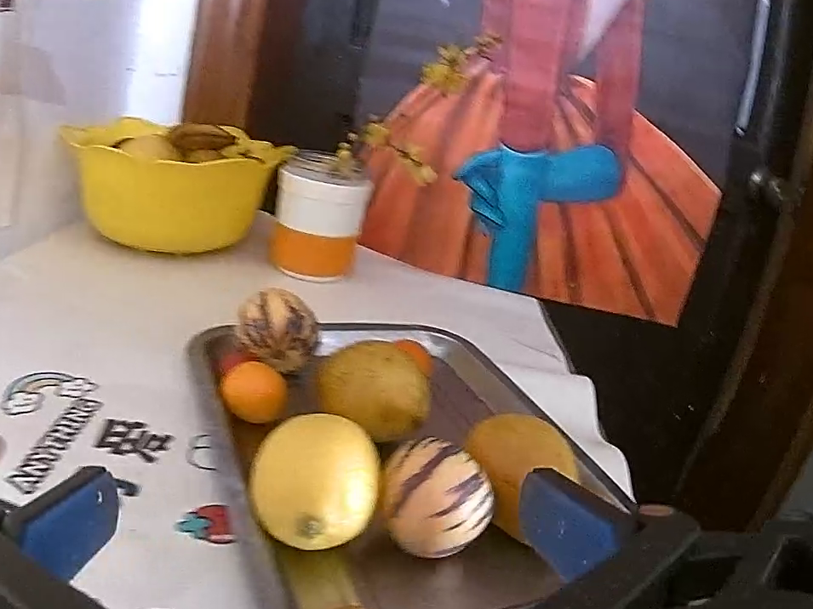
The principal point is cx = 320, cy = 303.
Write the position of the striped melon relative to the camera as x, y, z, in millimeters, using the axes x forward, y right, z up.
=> (246, 49, -72)
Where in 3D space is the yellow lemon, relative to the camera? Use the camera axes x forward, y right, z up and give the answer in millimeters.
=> (241, -1, -63)
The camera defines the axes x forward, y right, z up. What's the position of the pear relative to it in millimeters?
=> (322, 30, -36)
